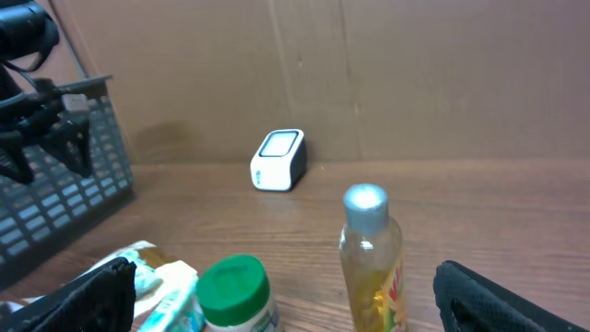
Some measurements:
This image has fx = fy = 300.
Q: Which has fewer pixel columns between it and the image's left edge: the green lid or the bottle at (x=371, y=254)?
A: The green lid
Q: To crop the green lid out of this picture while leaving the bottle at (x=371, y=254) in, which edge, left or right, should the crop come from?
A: Left
